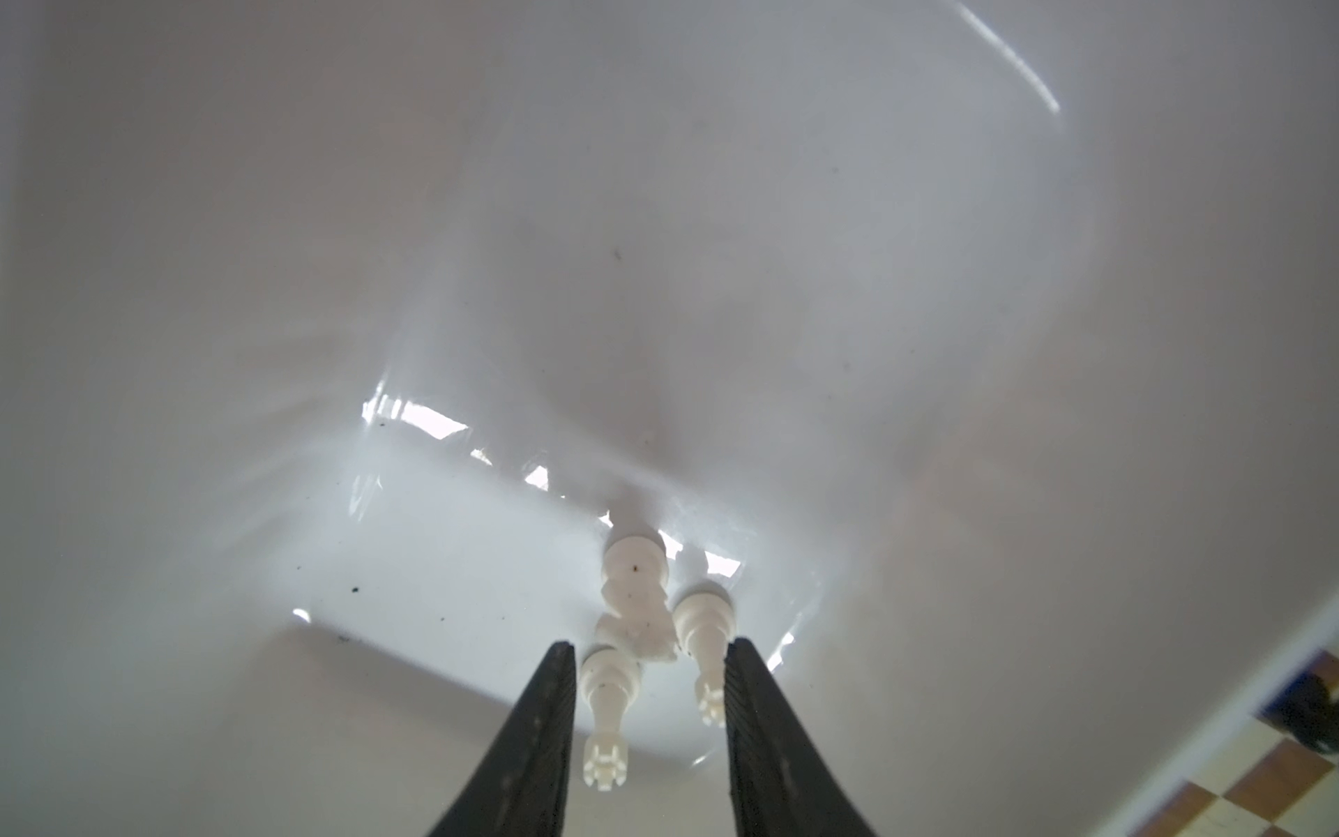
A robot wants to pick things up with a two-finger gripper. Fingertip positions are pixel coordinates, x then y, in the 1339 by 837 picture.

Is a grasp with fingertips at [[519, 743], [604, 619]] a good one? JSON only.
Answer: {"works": false, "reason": "misses"}

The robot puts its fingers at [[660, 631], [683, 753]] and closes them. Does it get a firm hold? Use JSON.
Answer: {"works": false, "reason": "misses"}

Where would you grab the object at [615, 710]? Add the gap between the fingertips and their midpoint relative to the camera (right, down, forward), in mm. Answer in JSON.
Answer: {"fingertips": [[549, 702], [667, 706]], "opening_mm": 34, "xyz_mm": [-13, 81, 135]}

